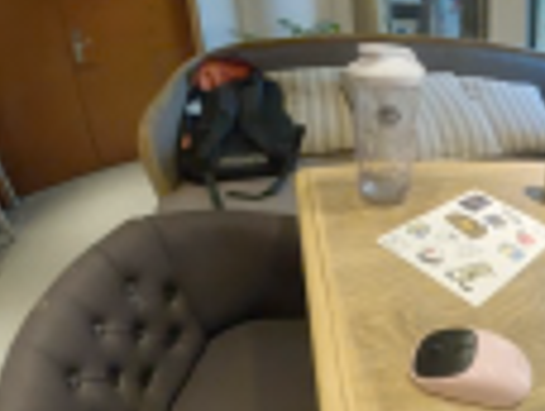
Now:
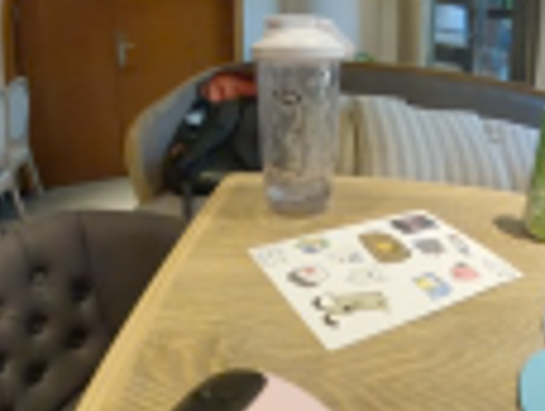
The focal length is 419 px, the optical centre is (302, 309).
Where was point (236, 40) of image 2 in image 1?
[193, 21]
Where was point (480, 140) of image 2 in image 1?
[462, 100]
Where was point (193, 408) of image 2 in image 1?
[433, 359]
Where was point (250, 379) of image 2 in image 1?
[463, 333]
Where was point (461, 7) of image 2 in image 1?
out of view
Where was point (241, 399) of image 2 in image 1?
[467, 345]
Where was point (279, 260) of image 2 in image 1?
[403, 245]
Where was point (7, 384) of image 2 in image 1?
[125, 395]
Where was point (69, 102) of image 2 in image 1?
[31, 108]
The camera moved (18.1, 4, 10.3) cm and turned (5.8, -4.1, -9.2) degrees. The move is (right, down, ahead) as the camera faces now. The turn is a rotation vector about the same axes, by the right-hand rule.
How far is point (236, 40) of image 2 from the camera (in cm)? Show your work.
In image 1: (193, 21)
Lens distortion: too large to triangulate
Depth by eye ≈ 238.6 cm
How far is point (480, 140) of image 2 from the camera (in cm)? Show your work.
In image 1: (462, 100)
Lens distortion: too large to triangulate
Depth by eye ≈ 113.3 cm
